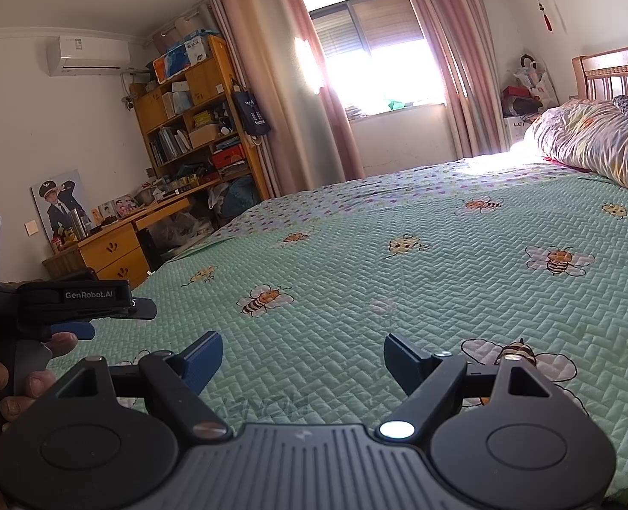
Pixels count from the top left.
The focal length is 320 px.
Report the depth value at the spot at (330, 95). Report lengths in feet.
7.8 ft
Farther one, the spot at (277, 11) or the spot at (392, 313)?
The spot at (277, 11)
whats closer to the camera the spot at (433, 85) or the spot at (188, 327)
The spot at (188, 327)
